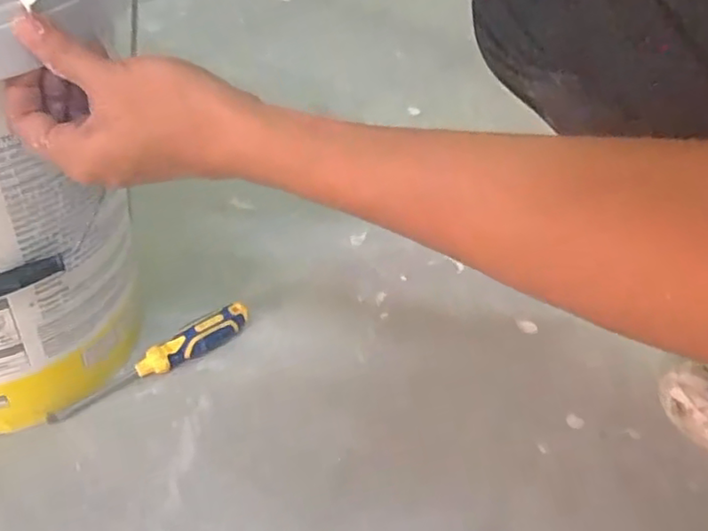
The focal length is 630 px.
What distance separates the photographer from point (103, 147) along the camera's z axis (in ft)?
1.030

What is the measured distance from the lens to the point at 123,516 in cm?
47.8

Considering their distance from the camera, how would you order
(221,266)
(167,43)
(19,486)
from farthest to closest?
1. (167,43)
2. (221,266)
3. (19,486)

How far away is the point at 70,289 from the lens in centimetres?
46.0

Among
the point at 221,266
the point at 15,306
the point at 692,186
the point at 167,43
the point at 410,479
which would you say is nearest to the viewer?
the point at 692,186

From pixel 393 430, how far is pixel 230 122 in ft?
1.200

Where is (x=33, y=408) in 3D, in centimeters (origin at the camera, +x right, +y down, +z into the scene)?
(-26.7, 11.9, 50.6)

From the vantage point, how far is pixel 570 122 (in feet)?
1.704

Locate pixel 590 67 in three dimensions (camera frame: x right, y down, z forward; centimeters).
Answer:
(17.5, -14.8, 47.9)

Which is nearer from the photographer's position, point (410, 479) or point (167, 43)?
point (410, 479)

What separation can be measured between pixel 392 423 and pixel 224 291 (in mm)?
228

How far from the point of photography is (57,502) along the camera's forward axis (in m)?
0.480

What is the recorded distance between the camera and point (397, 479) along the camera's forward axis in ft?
1.795

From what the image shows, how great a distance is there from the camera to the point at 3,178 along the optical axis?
0.368m

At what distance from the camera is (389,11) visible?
118.4 cm

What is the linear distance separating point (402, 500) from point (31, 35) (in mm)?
440

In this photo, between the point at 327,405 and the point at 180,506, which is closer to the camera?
the point at 180,506

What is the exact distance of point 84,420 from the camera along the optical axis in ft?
1.744

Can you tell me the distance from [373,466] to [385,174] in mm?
342

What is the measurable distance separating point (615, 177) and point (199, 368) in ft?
1.421

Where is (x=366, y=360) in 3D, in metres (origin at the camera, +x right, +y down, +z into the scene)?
(0.012, 0.094, 0.618)

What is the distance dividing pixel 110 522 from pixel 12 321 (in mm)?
172

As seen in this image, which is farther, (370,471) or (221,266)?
(221,266)
